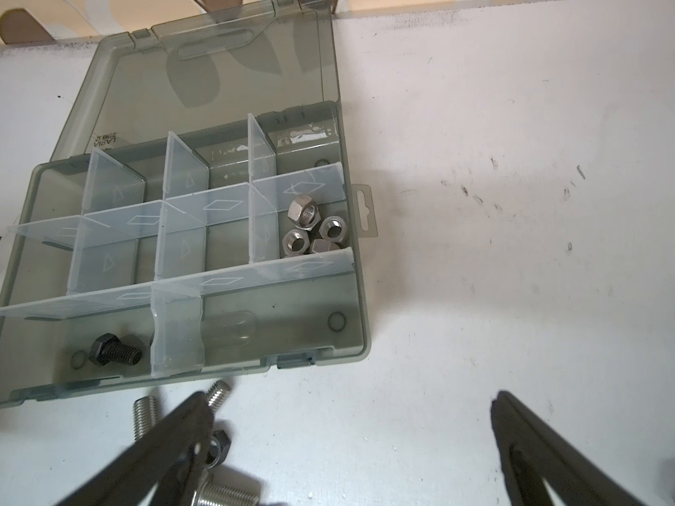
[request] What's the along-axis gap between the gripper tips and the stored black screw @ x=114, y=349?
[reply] 12.0 cm
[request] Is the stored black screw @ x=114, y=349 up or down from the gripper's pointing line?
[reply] Down
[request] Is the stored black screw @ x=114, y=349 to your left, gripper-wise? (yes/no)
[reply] Yes
